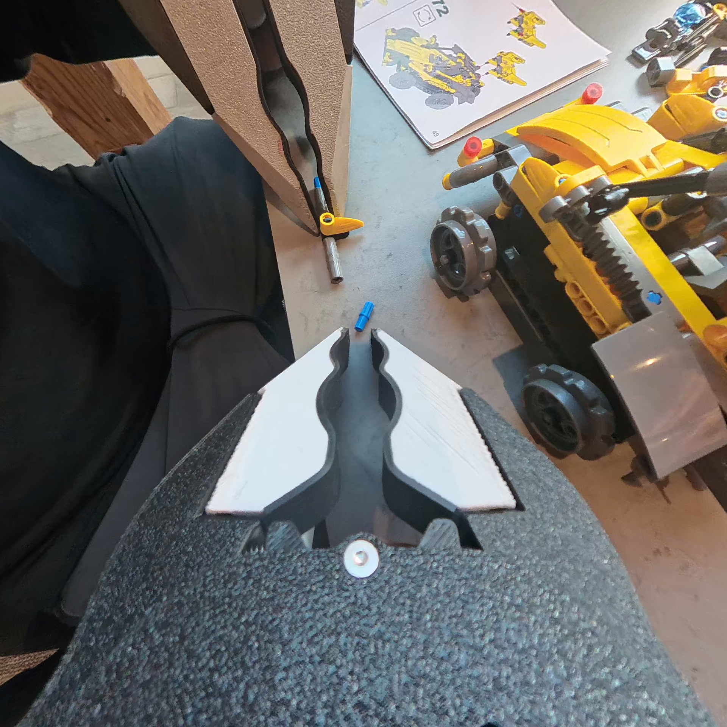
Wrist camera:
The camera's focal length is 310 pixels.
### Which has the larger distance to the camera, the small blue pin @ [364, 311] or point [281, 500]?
the small blue pin @ [364, 311]

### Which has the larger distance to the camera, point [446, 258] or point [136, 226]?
point [136, 226]

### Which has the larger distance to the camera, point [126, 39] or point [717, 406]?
point [126, 39]

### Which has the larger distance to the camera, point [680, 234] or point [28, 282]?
point [28, 282]

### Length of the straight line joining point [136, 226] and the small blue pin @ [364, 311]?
27.2 centimetres

